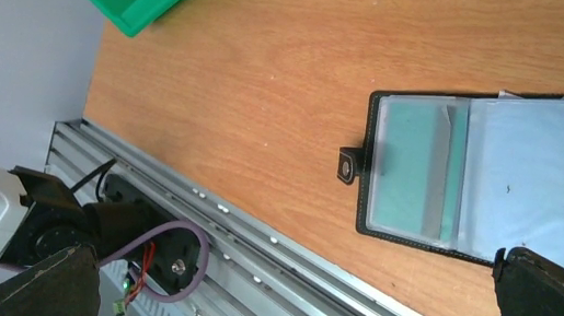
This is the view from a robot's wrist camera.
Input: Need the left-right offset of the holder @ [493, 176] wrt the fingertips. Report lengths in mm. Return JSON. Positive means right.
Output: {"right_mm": 115}
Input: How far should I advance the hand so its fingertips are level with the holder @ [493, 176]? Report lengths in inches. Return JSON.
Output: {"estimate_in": 6}
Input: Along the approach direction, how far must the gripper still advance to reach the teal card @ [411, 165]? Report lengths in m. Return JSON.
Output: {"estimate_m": 0.17}
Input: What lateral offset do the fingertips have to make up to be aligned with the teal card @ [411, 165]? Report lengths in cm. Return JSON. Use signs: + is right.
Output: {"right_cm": 8}
